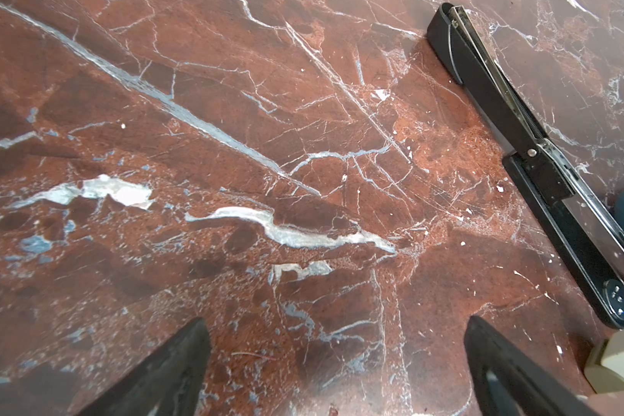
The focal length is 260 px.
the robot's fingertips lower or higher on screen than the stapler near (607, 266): Lower
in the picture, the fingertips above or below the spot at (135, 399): Above
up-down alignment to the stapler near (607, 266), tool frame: Down 5.9 centimetres
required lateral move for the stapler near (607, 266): Right
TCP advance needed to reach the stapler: 9.3 centimetres
